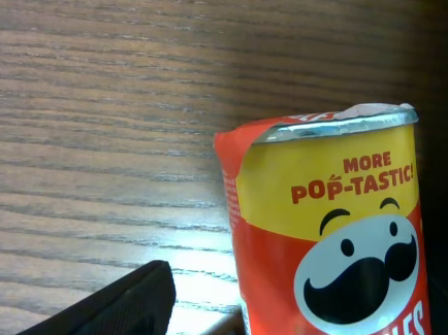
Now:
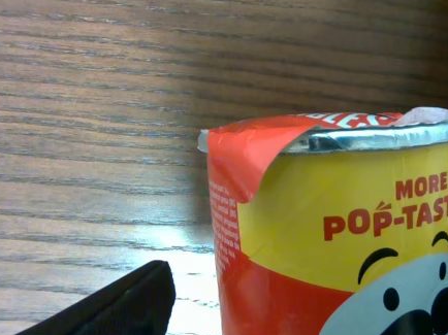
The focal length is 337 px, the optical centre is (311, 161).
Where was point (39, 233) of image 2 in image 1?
[82, 213]
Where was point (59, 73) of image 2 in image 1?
[102, 81]
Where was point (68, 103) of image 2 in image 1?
[109, 105]
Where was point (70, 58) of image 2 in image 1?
[112, 68]
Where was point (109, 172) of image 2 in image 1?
[141, 162]
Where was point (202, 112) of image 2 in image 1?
[218, 113]
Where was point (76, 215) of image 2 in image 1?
[113, 199]
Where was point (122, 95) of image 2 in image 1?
[153, 98]
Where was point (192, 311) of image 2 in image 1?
[207, 282]
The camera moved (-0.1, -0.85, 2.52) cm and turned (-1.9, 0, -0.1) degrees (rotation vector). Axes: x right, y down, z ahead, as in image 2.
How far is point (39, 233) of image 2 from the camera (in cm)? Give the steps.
Match in image 1: (82, 213)
Lens distortion: small
Without the rotation = (82, 213) rotated by (1.9, 0, 0.1) degrees = (83, 201)
Shift in x = 83 − 39 = 44 px
Pixels from centre = 83 − 311 = -228 px
Depth = (focal length × move right − pixels from centre × move ahead) ÷ shift = (337 × (-0.1) − (-228) × 2.52) ÷ 44 = (-33.7 − (-574.56)) ÷ 44 = 540.86 ÷ 44 = 12.3 cm
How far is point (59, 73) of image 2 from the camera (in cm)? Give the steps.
Match in image 1: (102, 81)
Lens distortion: small
Without the rotation = (102, 81) rotated by (1.9, 0, 0.1) degrees = (100, 69)
Shift in x = 100 − 59 = 41 px
Pixels from centre = 100 − 311 = -211 px
Depth = (focal length × move right − pixels from centre × move ahead) ÷ shift = (337 × (-0.1) − (-211) × 2.52) ÷ 41 = (-33.7 − (-531.72)) ÷ 41 = 498.02 ÷ 41 = 12.1 cm
